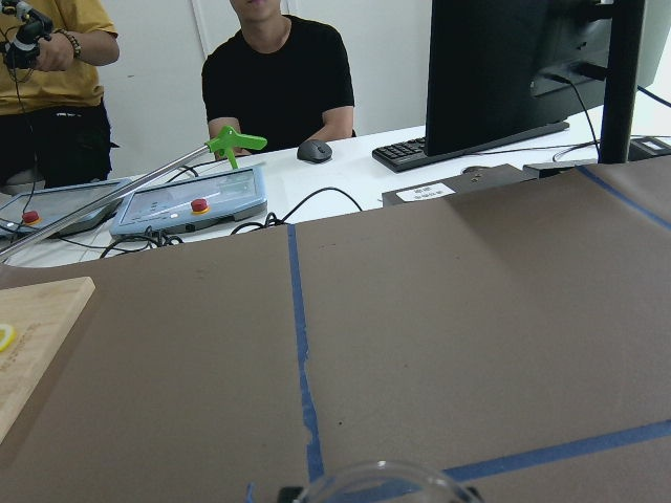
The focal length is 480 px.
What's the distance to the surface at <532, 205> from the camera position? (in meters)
~0.596 meters
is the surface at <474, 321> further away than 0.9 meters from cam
no
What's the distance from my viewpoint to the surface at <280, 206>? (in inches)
~37.5 inches
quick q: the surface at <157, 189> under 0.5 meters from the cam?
no
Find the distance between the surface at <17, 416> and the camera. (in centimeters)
~39.0 centimeters
